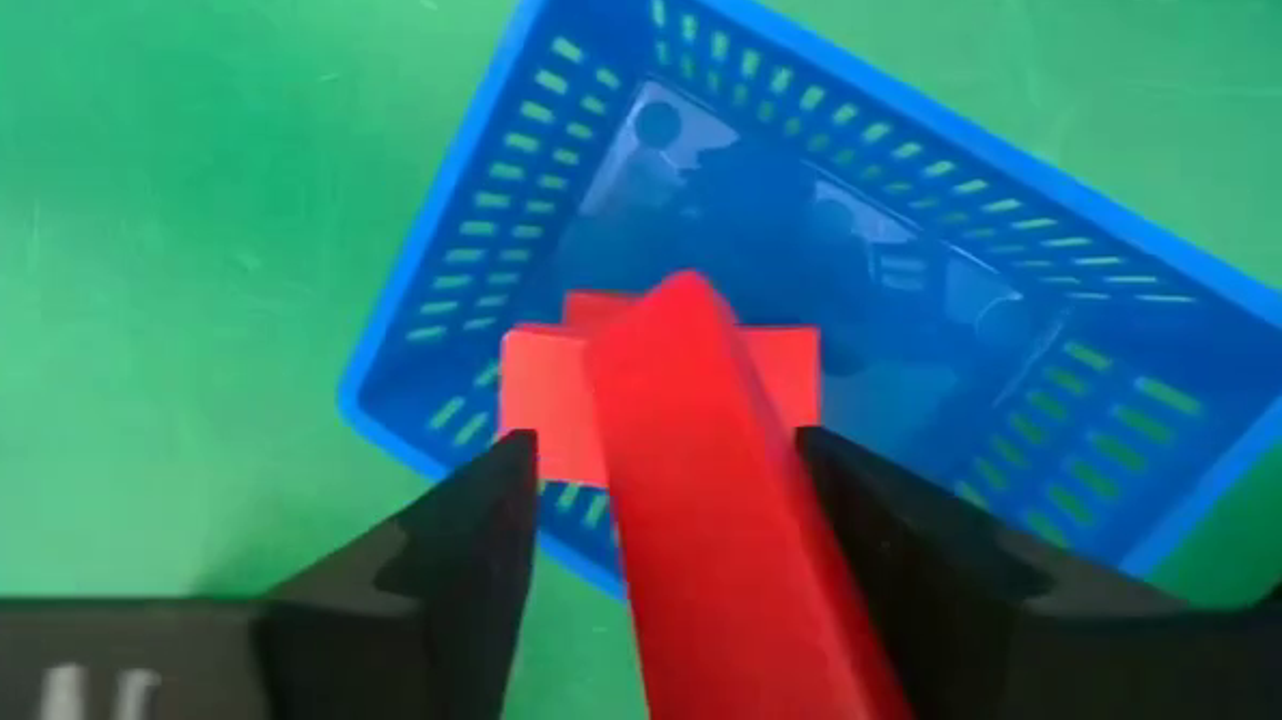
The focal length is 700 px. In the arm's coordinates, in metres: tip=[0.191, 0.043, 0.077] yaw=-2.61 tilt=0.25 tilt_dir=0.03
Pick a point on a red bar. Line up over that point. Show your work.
Red bar: at (712, 527)
Going straight down, the gripper lands at: (662, 455)
Gap right in the image: about 0.010 m
Gap up in the image: about 0.003 m
Image right, in the arm's axes = (cos(yaw), sin(yaw)) = (cos(-2.61), sin(-2.61)) = (-0.862, -0.507)
Image up, in the arm's axes = (-sin(yaw), cos(yaw)) = (0.507, -0.862)
Move = gap right * image right + gap up * image up = 0.010 * (-0.862, -0.507) + 0.003 * (0.507, -0.862) = (-0.007, -0.008) m
Target = tip + move = (0.191, 0.043) + (-0.007, -0.008) = (0.184, 0.035) m
Distance to move = sqrt((-0.007)^2 + (-0.008)^2) = 0.011 m
Lined up to begin with (within 0.02 m)? 0.011 < 0.02, so yes
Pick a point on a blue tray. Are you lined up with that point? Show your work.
Blue tray: at (1110, 376)
Going straight down, the gripper lands at: (662, 455)
Gap right in the image: about 0.090 m
Gap up in the image: about 0.001 m
Image right, in the arm's axes = (cos(yaw), sin(yaw)) = (cos(-2.61), sin(-2.61)) = (-0.862, -0.507)
Image up, in the arm's axes = (-sin(yaw), cos(yaw)) = (0.507, -0.862)
Move = gap right * image right + gap up * image up = 0.090 * (-0.862, -0.507) + 0.001 * (0.507, -0.862) = (-0.077, -0.046) m
Target = tip + move = (0.191, 0.043) + (-0.077, -0.046) = (0.114, -0.003) m
Distance to move = sqrt((-0.077)^2 + (-0.046)^2) = 0.090 m
Lined up (within 0.02 m)? 0.090 >= 0.02, so no
